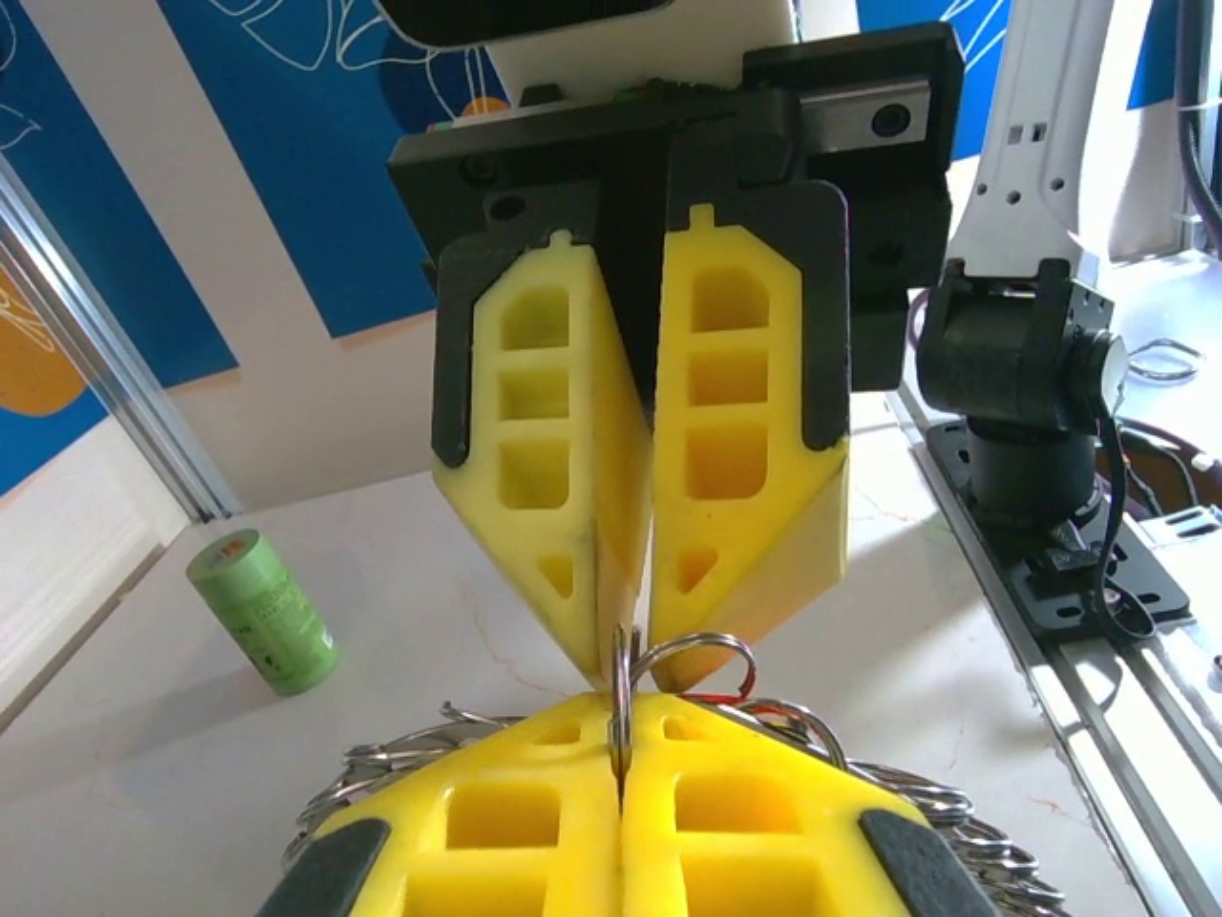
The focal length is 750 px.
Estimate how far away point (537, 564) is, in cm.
10.3
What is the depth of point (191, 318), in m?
0.758
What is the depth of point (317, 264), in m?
0.721
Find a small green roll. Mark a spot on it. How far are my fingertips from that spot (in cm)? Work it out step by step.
Where the fingertips would meet: at (624, 737), depth ≈ 9.4 cm
Small green roll: at (252, 593), depth ≈ 46.2 cm
Ahead = object depth - fingertip depth = 46.2 - 9.4 = 36.8 cm
Right of the fingertips ≈ -22.4 cm
Down from the fingertips ≈ 4.9 cm
Straight-line distance = √(ahead² + right² + down²) = √(36.8² + (-22.4)² + 4.9²) = 43.4 cm
